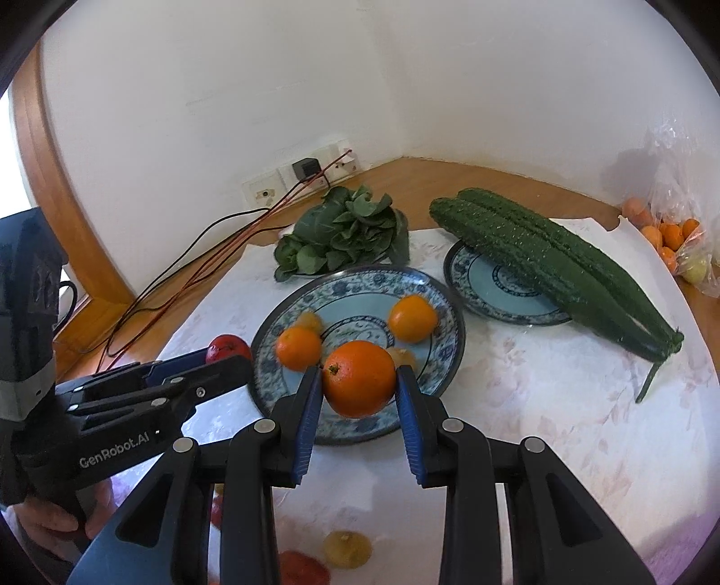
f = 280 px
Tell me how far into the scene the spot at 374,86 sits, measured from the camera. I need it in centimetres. Around 53.6 cm.
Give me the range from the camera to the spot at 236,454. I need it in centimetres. Around 6.2 cm.
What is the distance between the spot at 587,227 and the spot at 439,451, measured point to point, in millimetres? Around 321 mm.
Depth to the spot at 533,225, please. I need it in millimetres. Around 209 mm.
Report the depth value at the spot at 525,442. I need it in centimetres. Around 6.4 cm.
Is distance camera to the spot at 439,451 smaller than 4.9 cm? No.
